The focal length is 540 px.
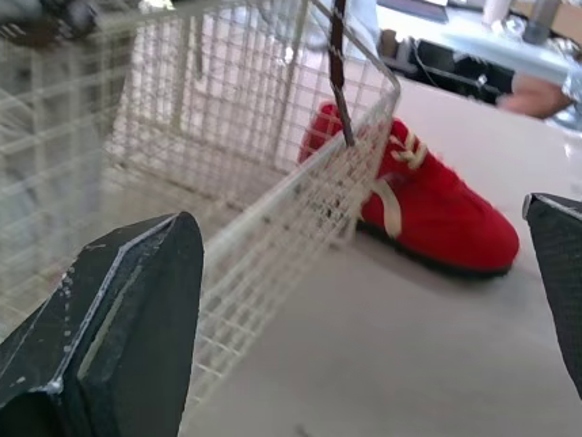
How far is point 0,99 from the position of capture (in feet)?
0.479

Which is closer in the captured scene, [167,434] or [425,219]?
[167,434]

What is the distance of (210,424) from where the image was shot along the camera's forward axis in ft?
0.719

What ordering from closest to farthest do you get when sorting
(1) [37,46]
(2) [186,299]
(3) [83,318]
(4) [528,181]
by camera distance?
(3) [83,318] → (2) [186,299] → (1) [37,46] → (4) [528,181]

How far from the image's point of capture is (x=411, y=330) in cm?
29.0

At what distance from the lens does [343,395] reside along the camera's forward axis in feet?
0.796

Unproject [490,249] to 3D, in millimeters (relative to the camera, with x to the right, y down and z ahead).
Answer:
(126, 19, 334)

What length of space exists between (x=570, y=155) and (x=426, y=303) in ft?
1.247

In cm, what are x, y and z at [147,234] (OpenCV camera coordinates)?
(-2.1, 0.2, 8.0)

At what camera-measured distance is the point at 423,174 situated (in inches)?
13.95

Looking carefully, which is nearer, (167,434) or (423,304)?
(167,434)

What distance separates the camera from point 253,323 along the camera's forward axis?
10.75 inches

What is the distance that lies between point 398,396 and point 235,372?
0.245 feet

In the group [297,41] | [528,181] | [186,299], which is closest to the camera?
[186,299]

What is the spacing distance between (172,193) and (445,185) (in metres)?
0.185

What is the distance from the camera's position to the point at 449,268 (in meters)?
0.343

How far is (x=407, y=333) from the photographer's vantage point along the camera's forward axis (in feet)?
0.942

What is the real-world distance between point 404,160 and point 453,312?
10.7cm

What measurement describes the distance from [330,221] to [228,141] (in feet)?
0.330

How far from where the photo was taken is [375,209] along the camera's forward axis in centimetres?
35.3

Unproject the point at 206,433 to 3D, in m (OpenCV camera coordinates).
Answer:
(-0.033, 0.084, 0.215)

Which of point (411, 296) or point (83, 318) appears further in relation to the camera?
point (411, 296)

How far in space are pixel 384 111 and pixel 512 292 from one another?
0.475 ft
